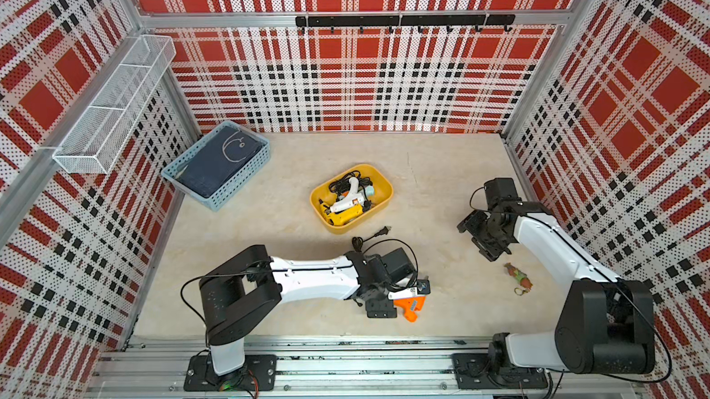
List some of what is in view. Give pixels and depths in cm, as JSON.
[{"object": "dark blue folded cloth", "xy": [230, 147], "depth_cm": 109.3}]
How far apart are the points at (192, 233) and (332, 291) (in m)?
0.615
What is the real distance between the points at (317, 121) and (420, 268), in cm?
65.5
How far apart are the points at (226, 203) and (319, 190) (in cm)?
30.1
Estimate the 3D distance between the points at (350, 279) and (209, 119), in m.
0.911
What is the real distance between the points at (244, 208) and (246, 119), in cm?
37.2
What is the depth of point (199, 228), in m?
0.993
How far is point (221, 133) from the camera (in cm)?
115.1
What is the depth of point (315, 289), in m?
0.525
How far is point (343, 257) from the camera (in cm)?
59.8
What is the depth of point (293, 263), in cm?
51.9
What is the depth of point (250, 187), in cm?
109.1
